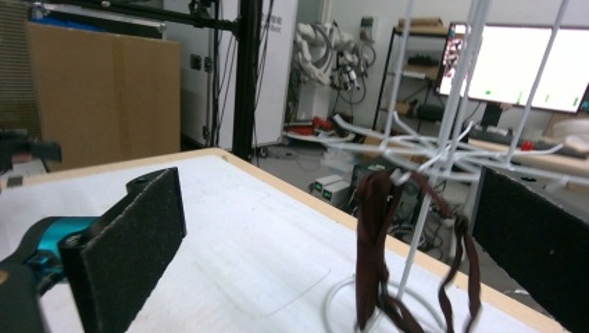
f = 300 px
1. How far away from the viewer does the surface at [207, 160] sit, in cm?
Roughly 73.2 centimetres
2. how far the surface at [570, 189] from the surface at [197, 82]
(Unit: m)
Roughly 2.469 metres
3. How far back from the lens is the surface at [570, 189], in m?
Roughly 1.538 metres
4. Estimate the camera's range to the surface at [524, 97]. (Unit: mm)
Roughly 1405 millimetres
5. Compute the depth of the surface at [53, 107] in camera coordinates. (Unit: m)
Roughly 1.658 metres
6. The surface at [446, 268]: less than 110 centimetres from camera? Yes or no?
Yes
